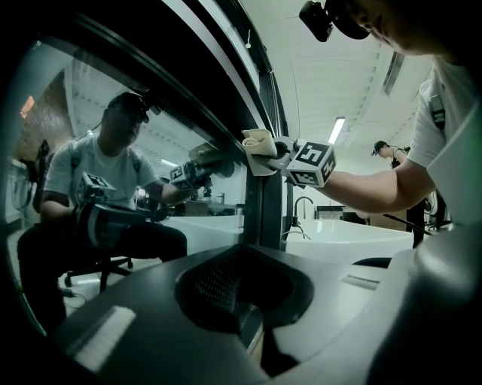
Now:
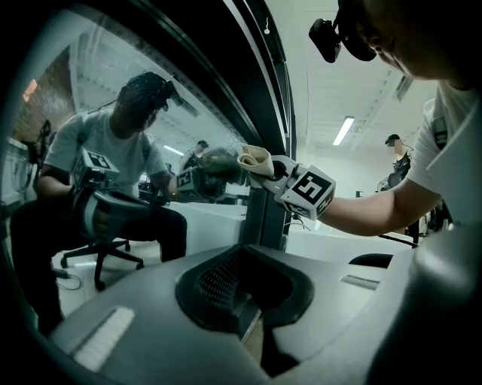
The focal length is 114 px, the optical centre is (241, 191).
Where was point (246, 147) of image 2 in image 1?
moved
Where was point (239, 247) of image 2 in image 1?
on the gripper
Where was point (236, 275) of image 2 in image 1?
on the gripper
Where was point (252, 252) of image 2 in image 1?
on the gripper
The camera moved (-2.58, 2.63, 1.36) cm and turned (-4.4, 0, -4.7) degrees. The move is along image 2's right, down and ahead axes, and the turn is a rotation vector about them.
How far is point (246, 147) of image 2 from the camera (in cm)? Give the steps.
Same point in image 1: it moved, so can't triangulate
Depth ≈ 22.3 cm
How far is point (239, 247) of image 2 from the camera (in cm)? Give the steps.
Same point in image 1: it moves with the camera, so can't triangulate
Depth ≈ 9.9 cm
